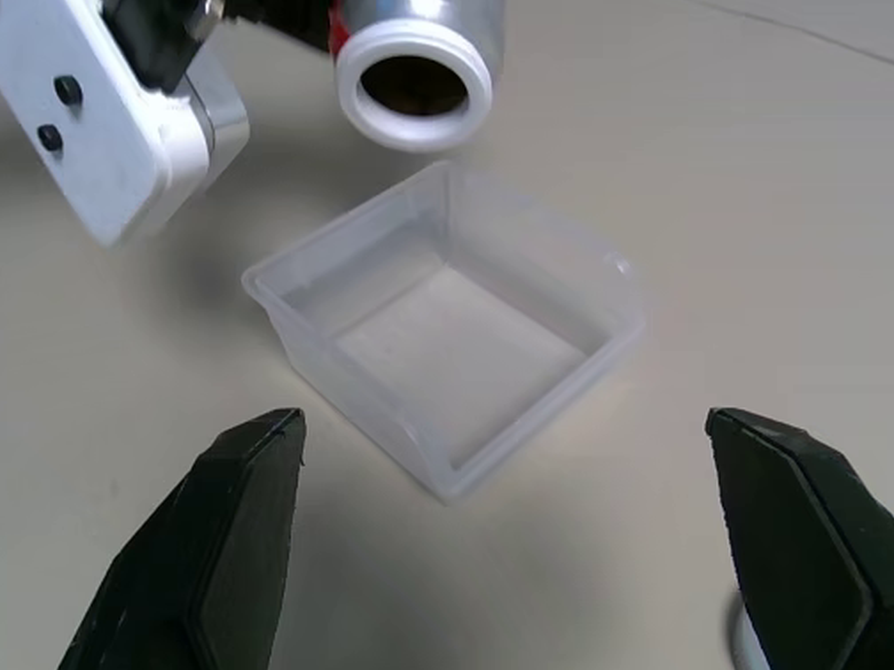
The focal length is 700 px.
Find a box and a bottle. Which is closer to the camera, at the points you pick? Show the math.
Box: at (446, 323), depth ~ 29.4 cm
Bottle: at (417, 41), depth ~ 20.1 cm
Compare the depths: 20.1 < 29.4
Closer: bottle
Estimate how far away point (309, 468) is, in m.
0.254
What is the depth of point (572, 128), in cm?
38.1
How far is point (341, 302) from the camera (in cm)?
29.1
